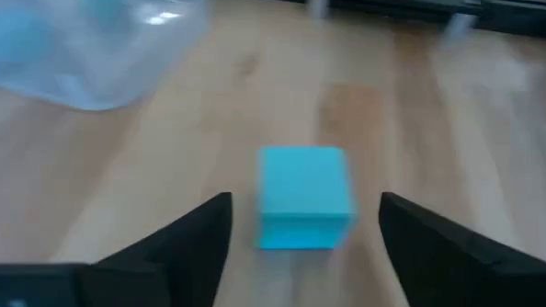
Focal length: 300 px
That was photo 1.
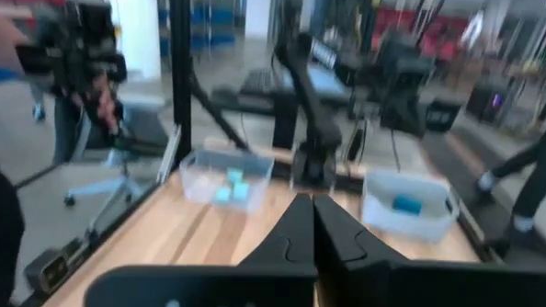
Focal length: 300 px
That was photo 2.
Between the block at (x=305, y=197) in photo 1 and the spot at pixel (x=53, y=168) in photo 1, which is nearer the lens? The block at (x=305, y=197) in photo 1
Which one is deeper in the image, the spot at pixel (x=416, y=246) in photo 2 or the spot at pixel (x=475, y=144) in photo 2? The spot at pixel (x=475, y=144) in photo 2
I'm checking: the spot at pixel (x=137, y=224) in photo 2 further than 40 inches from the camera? No
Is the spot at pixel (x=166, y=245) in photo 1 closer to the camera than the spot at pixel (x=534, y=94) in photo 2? Yes
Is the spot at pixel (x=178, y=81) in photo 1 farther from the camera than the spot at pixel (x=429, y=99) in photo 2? No
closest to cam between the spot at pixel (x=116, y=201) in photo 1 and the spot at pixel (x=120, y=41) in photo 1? The spot at pixel (x=116, y=201) in photo 1
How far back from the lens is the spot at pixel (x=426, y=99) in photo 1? Approximately 6.8 inches
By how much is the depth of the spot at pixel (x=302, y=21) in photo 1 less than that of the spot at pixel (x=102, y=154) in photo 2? 50.7 inches
